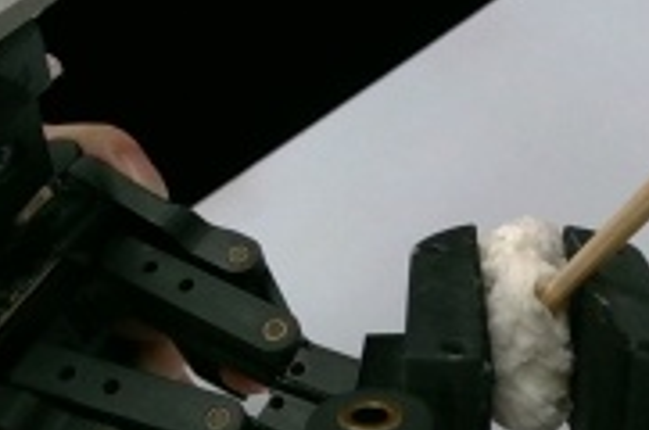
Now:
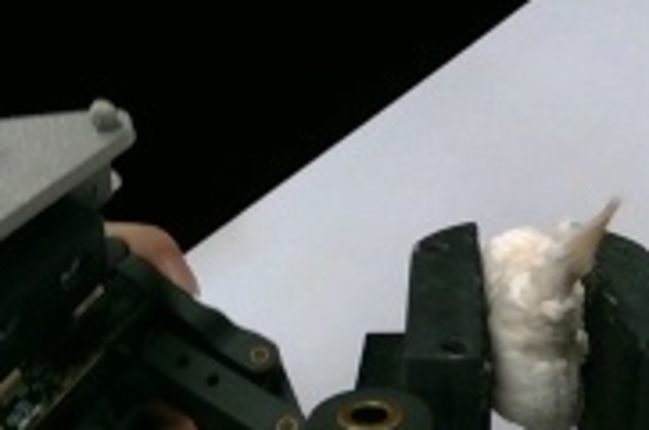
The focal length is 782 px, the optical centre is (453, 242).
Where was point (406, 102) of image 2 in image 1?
[427, 56]
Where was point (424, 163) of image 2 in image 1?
[447, 118]
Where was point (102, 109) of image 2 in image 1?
moved
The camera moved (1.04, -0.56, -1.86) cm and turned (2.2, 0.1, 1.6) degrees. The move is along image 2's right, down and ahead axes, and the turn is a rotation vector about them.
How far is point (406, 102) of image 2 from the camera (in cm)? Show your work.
In image 1: (427, 56)
Lens distortion: small
With the camera's turn undone = (427, 56) rotated by (-2.2, -0.1, -1.6) degrees = (421, 88)
Shift in x = 421 - 406 = 15 px
Pixels from centre = 421 - 453 = -32 px
Depth = (focal length × move right - pixels from centre × move ahead) / shift = (782 × 1.04 - (-32) × (-1.86)) / 15 = (813.28 - 59.52) / 15 = 753.76 / 15 = 50.3 cm
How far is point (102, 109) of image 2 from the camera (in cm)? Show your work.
In image 1: it moved, so can't triangulate
Estimated depth ≈ 16.3 cm
